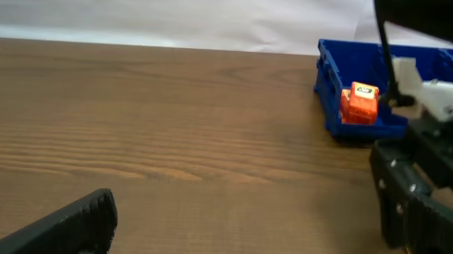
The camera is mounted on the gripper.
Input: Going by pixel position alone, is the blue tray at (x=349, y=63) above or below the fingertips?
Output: above
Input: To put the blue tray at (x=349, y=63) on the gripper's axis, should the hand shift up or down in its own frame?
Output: down
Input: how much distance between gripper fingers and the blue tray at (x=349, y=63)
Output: 43.7 centimeters
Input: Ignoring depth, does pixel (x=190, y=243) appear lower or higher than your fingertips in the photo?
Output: lower
